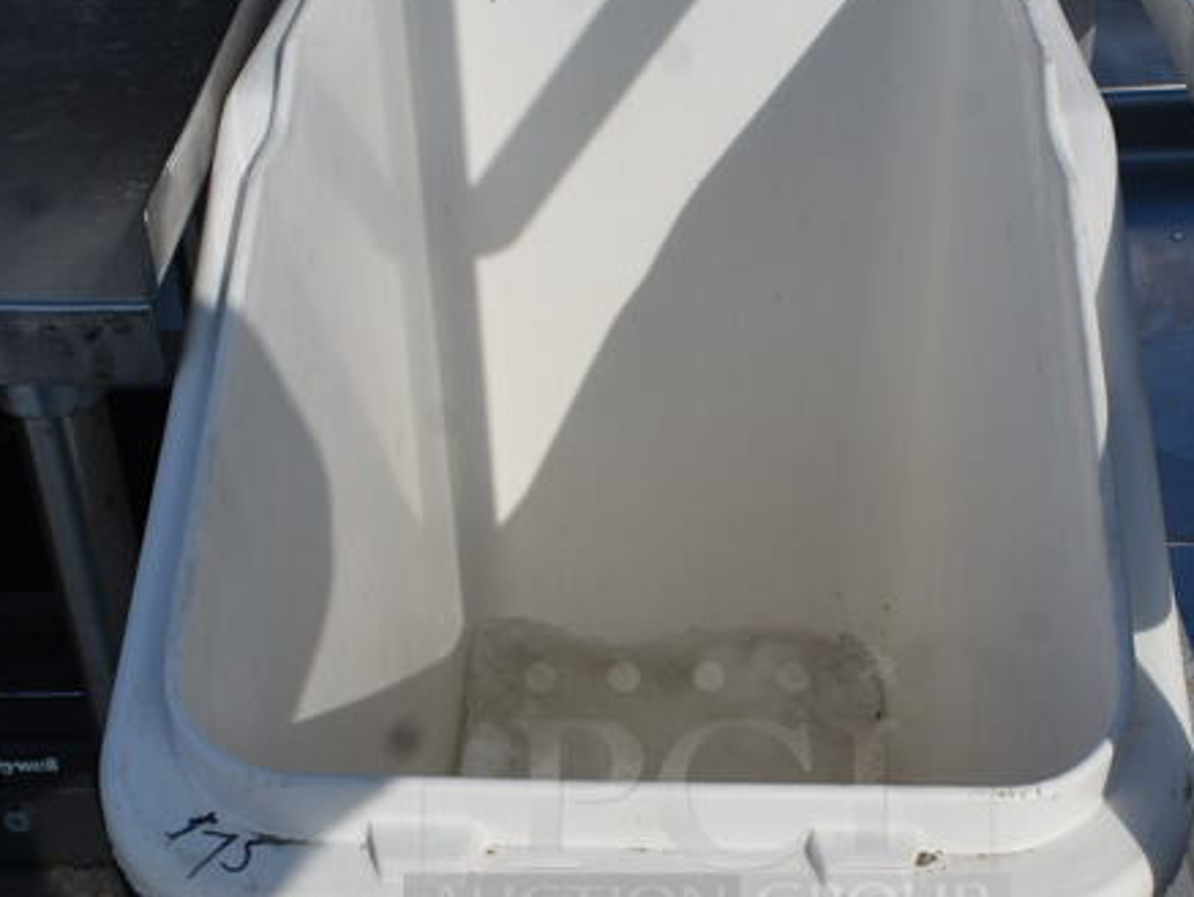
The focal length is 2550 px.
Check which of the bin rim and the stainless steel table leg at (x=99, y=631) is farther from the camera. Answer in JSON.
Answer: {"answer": "stainless steel table leg"}
